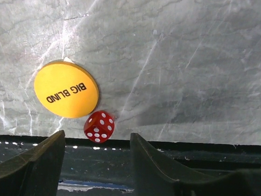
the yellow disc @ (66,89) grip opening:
4.8 centimeters.
